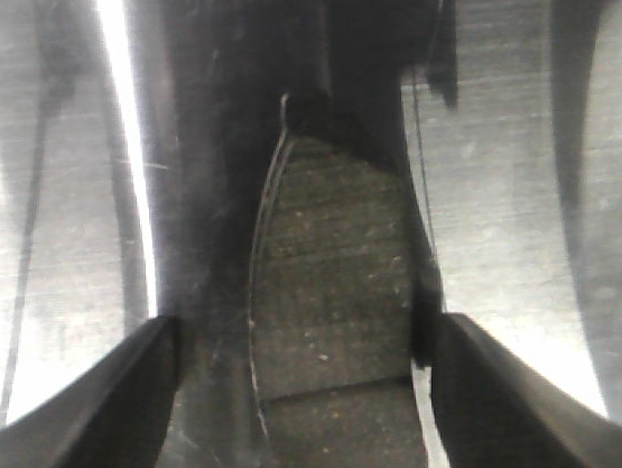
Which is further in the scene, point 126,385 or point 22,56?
point 22,56

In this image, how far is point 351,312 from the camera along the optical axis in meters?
0.123

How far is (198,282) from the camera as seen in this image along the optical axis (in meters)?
0.128

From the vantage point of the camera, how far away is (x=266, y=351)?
0.125 meters

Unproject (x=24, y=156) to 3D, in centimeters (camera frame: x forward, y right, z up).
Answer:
(11.9, -6.2, 1.7)

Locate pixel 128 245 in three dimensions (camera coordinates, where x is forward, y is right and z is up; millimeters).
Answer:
(125, -41, -2)

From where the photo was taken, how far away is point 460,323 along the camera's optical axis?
11.2 cm

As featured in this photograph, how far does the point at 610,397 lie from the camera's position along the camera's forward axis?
5.56 inches

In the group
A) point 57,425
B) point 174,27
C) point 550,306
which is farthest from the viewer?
point 550,306

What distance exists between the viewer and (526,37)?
0.398ft

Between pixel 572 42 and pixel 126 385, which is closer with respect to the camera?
pixel 126 385

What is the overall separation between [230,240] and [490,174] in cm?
6.1

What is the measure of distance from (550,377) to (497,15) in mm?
87

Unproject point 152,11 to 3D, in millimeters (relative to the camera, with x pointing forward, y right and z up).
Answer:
(113, -33, 46)

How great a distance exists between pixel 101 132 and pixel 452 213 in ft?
0.263

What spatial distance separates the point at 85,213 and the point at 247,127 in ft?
0.134

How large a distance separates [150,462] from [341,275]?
5.2cm

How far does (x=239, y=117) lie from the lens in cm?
12.0

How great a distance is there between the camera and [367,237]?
120 millimetres

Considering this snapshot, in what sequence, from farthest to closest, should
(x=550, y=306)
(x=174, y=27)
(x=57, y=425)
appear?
(x=550, y=306)
(x=174, y=27)
(x=57, y=425)

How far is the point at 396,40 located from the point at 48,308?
98mm

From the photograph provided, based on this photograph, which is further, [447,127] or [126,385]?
[447,127]

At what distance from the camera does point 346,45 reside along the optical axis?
0.118 meters
